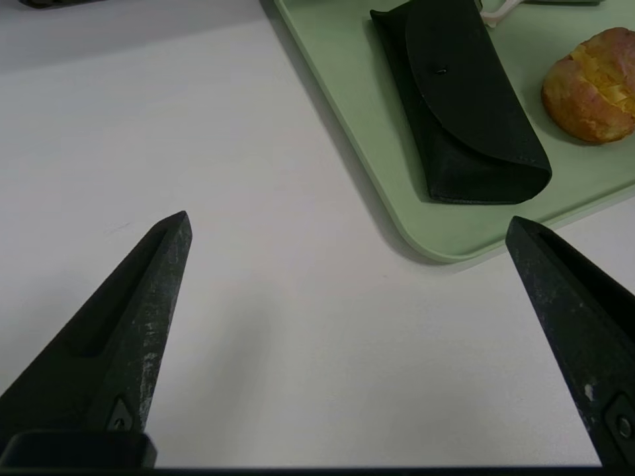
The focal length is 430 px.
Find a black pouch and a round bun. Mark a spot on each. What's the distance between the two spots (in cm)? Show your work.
Black pouch: pixel (466, 119), depth ≈ 25.8 cm
Round bun: pixel (608, 84), depth ≈ 27.7 cm
Gap across the image ≈ 10.5 cm
Depth gap = 27.7 - 25.8 = 1.9 cm
Distance = sqrt(gap across the image^2 + depth gap^2) = sqrt(10.5^2 + 1.9^2) = 10.7 cm
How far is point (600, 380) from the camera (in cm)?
8.3
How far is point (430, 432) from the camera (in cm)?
21.9
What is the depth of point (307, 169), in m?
0.270
